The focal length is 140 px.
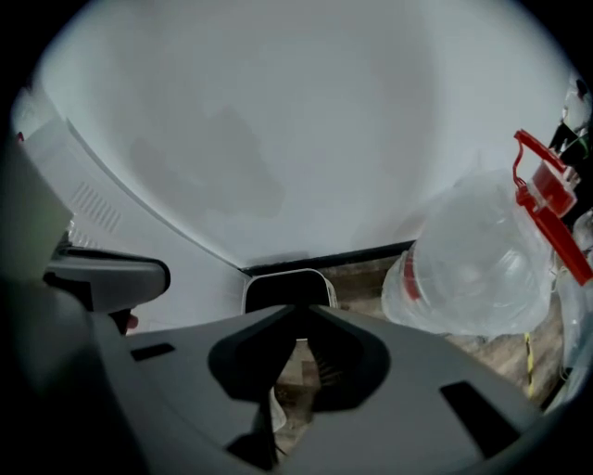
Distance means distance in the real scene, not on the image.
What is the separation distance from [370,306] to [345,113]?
52.7cm

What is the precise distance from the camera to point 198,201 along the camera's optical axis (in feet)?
0.83

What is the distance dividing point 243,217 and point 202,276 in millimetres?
243

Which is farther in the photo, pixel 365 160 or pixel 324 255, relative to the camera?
pixel 324 255

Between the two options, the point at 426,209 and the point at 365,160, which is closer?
the point at 365,160

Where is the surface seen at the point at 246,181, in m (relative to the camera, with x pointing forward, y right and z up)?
(0.225, -0.092, 0.094)

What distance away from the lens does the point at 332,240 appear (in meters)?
0.39

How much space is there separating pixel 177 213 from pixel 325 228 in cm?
36.3

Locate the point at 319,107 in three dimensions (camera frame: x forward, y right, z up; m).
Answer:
(0.135, 0.024, 0.156)

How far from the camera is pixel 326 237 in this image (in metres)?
0.37

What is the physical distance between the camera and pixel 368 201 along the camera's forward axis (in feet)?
0.87

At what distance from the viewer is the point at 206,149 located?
0.17 metres

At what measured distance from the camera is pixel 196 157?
0.17 meters

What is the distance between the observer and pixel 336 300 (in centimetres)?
47.5

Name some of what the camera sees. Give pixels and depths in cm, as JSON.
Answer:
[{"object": "container", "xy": [287, 289], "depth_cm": 38.4}]

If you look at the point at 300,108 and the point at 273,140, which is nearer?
the point at 300,108

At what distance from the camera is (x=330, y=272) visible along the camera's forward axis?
0.52m

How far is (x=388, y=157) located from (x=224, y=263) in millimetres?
545
